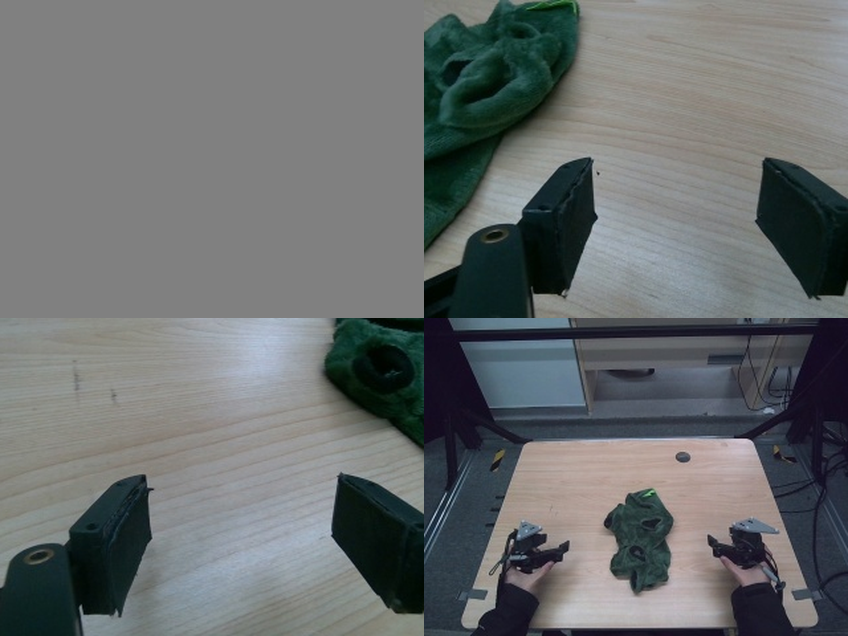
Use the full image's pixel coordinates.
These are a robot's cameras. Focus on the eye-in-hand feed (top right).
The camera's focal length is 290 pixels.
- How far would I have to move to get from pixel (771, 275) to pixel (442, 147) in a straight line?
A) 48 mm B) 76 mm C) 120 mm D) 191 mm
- D) 191 mm
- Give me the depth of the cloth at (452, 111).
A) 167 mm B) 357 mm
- A) 167 mm
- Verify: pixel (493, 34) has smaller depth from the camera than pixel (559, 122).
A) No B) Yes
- A) No
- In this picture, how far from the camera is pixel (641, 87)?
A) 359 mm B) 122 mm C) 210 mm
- C) 210 mm
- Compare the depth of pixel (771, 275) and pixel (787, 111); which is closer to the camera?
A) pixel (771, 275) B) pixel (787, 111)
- A) pixel (771, 275)
